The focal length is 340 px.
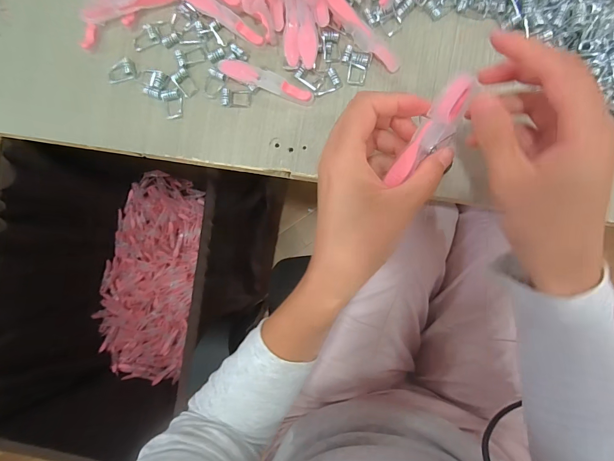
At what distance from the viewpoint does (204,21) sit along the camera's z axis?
285mm

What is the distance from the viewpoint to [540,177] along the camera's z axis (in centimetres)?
16.9

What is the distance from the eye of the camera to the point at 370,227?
0.641ft

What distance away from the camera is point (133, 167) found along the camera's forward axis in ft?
3.408

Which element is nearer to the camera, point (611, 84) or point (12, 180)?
point (611, 84)

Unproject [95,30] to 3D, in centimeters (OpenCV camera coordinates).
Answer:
(-17.7, -16.8, 29.5)

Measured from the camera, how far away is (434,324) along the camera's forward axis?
15.01 inches

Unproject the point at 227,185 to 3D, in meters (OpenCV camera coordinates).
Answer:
(-0.152, -0.087, 0.664)

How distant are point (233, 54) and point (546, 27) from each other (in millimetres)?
232

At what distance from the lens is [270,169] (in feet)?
0.897

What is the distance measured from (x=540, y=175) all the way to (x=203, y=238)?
567 millimetres

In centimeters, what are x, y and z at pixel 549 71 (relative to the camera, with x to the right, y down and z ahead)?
(11.9, -7.7, 16.1)

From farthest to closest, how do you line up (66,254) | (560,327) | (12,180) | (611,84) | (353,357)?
(66,254)
(12,180)
(353,357)
(611,84)
(560,327)

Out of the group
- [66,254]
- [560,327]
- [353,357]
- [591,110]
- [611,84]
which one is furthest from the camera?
[66,254]

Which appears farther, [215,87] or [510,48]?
[215,87]

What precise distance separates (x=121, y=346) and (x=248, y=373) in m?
0.902

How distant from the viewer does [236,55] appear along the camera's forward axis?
27.6cm

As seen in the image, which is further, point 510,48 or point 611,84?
point 611,84

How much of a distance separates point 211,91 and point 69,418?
997 millimetres

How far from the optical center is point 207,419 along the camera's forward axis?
0.855ft

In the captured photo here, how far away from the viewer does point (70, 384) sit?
892mm

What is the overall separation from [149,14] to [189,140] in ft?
0.369

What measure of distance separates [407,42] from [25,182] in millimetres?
822
